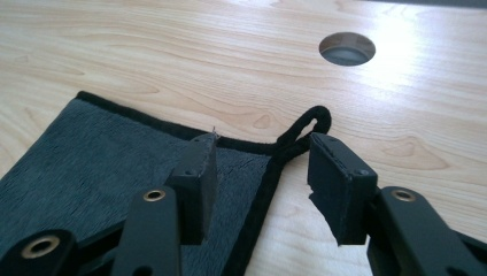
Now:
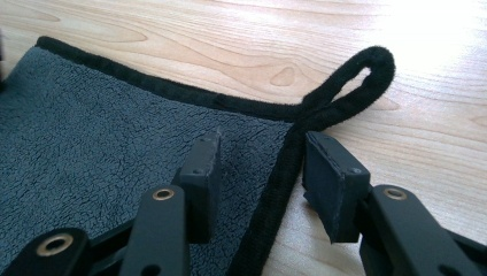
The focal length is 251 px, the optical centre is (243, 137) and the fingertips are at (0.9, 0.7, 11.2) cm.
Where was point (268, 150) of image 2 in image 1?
[256, 174]
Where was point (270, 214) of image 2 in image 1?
[256, 217]
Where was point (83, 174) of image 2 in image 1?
[120, 195]
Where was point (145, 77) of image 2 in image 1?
[163, 123]
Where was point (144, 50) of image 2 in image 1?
[156, 100]
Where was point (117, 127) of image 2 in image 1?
[144, 160]
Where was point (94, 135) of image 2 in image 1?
[126, 166]
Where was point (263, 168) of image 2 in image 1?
[252, 187]
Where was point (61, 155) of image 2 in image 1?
[101, 182]
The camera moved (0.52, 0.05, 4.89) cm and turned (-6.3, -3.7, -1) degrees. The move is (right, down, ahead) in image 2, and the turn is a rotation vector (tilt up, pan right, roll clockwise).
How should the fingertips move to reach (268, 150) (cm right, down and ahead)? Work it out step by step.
Same point in image 1: (256, 174)
Lens distortion: small
With the camera's turn undone = (256, 174) rotated by (6.3, 3.7, 1) degrees = (272, 147)
Parallax in x = 272 − 268 = 4 px, too small to triangulate
Depth by eye ≈ 9.7 cm
Right of the camera = (x − centre x) × depth ÷ focal length = (268 − 243) × 9.7 ÷ 251 = 1.0 cm
Down from the camera = (y − centre y) × depth ÷ focal length = (150 − 137) × 9.7 ÷ 251 = 0.5 cm
From the fingertips = (right, down, depth) − fingertips = (1.0, 0.5, 9.7) − (0.9, 0.7, 11.2) = (0.1, -0.2, -1.5) cm
Between the fingers? yes
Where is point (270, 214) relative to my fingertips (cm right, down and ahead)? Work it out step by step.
Same point in image 1: (256, 217)
Lens distortion: small
With the camera's turn undone = (256, 217) rotated by (6.3, 3.7, 1) degrees = (271, 188)
Parallax in y = 188 − 214 = -26 px
Pixels from centre = 188 − 137 = 51 px
Depth = (focal length × move down − pixels from centre × move ahead) ÷ parallax = (251 × 0.05 − 51 × 4.89) ÷ (-26) = (12.55 − 249.39) ÷ (-26) = -236.84 ÷ (-26) = 9.1 cm
Right of the camera = (x − centre x) × depth ÷ focal length = (270 − 243) × 9.1 ÷ 251 = 1.0 cm
Down from the camera = (y − centre y) × depth ÷ focal length = (214 − 137) × 9.1 ÷ 251 = 2.8 cm
From the fingertips = (right, down, depth) − fingertips = (1.0, 2.8, 9.1) − (0.9, 0.7, 11.2) = (0.1, 2.1, -2.1) cm
Between the fingers? maybe
